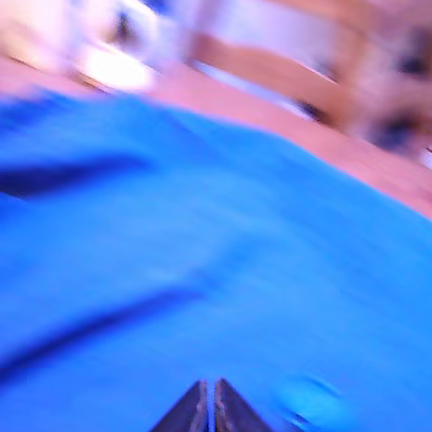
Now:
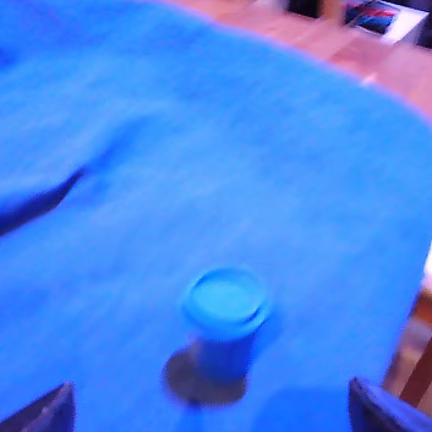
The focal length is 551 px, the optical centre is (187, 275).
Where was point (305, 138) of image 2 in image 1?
[384, 271]
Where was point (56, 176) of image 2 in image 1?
[184, 274]
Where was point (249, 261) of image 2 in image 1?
[327, 369]
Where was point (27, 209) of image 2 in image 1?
[160, 297]
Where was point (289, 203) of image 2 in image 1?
[365, 326]
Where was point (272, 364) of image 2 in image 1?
out of view
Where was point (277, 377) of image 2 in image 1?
out of view
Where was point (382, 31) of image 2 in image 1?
out of view
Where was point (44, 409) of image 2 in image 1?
on the gripper
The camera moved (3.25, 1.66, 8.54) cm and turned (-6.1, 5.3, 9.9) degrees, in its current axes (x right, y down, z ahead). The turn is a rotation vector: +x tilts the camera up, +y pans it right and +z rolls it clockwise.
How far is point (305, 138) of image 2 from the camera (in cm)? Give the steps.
In image 1: (384, 271)
Lens distortion: small
With the camera's turn undone = (384, 271) rotated by (6.1, -5.3, -9.9) degrees = (321, 184)
Parallax in y = 184 − 138 = 46 px
Pixels from centre = 184 − 275 = -91 px
Depth = (focal length × move down − pixels from centre × move ahead) / parallax = (551 × 1.66 − (-91) × 8.54) / 46 = (914.66 − (-777.14)) / 46 = 1691.8 / 46 = 36.8 cm
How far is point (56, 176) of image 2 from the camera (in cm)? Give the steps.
In image 1: (184, 274)
Lens distortion: small
With the camera's turn undone = (184, 274) rotated by (6.1, -5.3, -9.9) degrees = (128, 220)
Parallax in x = 128 − 56 = 72 px
Pixels from centre = 128 − 187 = -59 px
Depth = (focal length × move right − pixels from centre × move ahead) / parallax = (551 × 3.25 − (-59) × 8.54) / 72 = (1790.75 − (-503.86)) / 72 = 2294.61 / 72 = 31.9 cm
